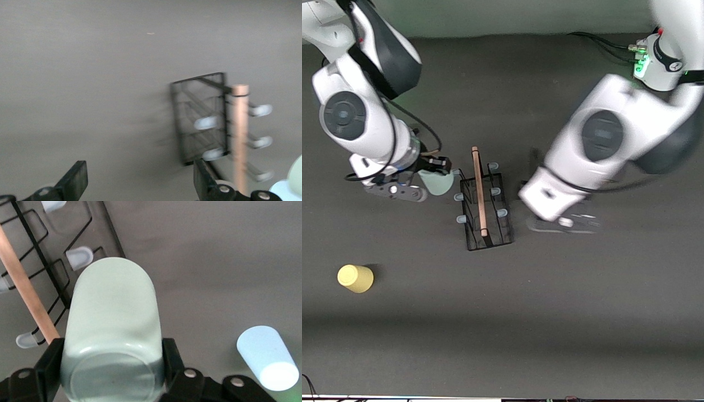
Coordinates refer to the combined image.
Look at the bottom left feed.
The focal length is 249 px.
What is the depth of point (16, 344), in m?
0.48
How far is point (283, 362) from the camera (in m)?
0.36
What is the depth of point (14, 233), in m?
0.40
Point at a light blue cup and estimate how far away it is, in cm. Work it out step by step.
Position in the image: (267, 358)
Edge pixels: (250, 369), (286, 348)
Size in the image = sqrt((286 - 250)**2 + (369 - 348)**2) = 42 px
Real size ~ 6.5 cm
Depth = focal length * real size / size in the image = 249 * 6.5 / 42 = 38.5 cm
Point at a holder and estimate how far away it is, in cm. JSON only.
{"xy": [56, 242], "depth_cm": 40.1}
